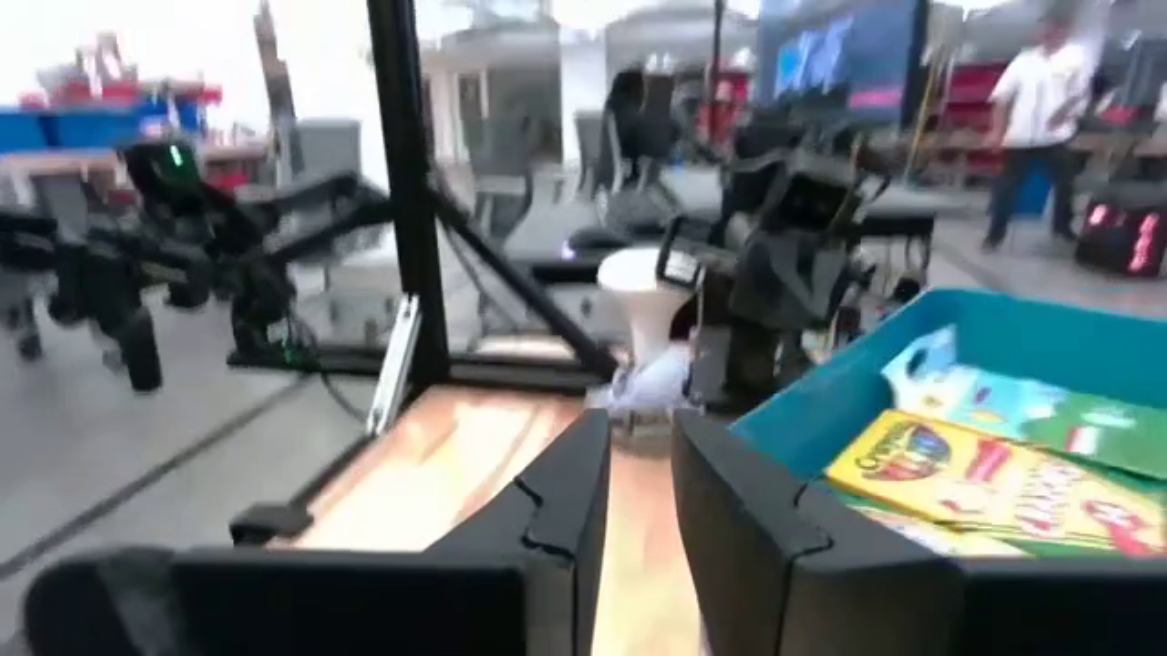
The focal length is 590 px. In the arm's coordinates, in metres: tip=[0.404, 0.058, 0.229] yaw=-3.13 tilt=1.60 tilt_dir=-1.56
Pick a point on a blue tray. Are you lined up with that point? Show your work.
Blue tray: pixel (1084, 348)
Where the gripper would land if lowered vertically: below the picture
Gap right in the picture ≈ 0.229 m
Gap up in the picture ≈ 0.166 m
Picture right, in the arm's axes = (cos(yaw), sin(yaw)) = (cos(-3.13), sin(-3.13)) = (-1.000, -0.012)
Picture up, in the arm's axes = (-sin(yaw), cos(yaw)) = (0.012, -1.000)
Move = gap right × picture right + gap up × picture up = 0.229 × (-1.000, -0.012) + 0.166 × (0.012, -1.000) = (-0.227, -0.169) m
Goal = tip + move = (0.404, 0.058) + (-0.227, -0.169) = (0.177, -0.111) m
Length of the move = √((-0.227)² + (-0.169)²) = 0.283 m
Lined up (within 0.02 m)? 0.283 ≥ 0.02, so no
